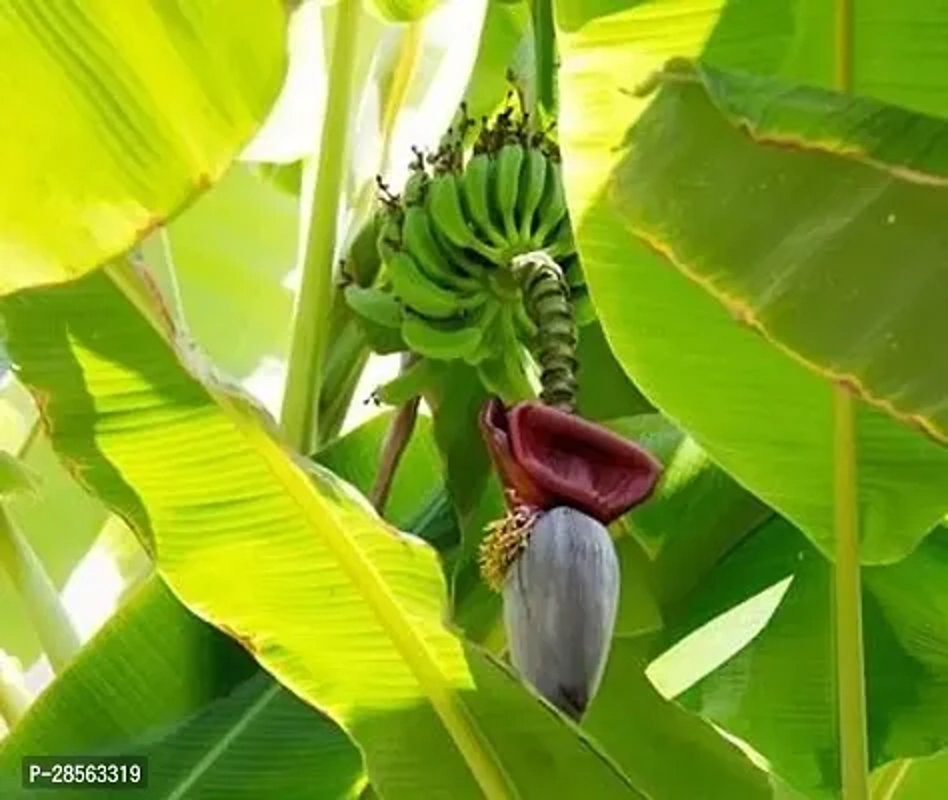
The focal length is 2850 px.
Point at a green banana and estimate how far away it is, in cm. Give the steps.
Position in the image: (509, 187)
Opposite edges: (509, 145), (509, 243)
Apparent span = 243 − 145 = 98 px
True span ≈ 11.1 cm
Distance = focal length × true span ÷ apparent span = 2850 × 11.1 ÷ 98 = 322.8 cm
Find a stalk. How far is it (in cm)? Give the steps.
Position in the image: (551, 327)
Opposite edges: (537, 251), (567, 411)
Apparent span = √((567 − 537)² + (411 − 251)²) = 163 px
True span ≈ 16.3 cm
Distance = focal length × true span ÷ apparent span = 2850 × 16.3 ÷ 163 = 285.0 cm
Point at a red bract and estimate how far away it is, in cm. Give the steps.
Position in the image: (567, 461)
Opposite edges: (481, 427), (651, 493)
Apparent span = √((651 − 481)² + (493 − 427)²) = 182 px
True span ≈ 17.7 cm
Distance = focal length × true span ÷ apparent span = 2850 × 17.7 ÷ 182 = 277.2 cm
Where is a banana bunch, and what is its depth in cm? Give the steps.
Position in the image: (473, 247)
Opposite edges: (441, 359), (511, 101)
Apparent span = √((511 − 441)² + (359 − 101)²) = 267 px
True span ≈ 30.4 cm
Distance = focal length × true span ÷ apparent span = 2850 × 30.4 ÷ 267 = 324.5 cm
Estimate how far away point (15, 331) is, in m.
2.847
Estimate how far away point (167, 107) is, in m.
2.507
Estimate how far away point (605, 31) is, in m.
2.680
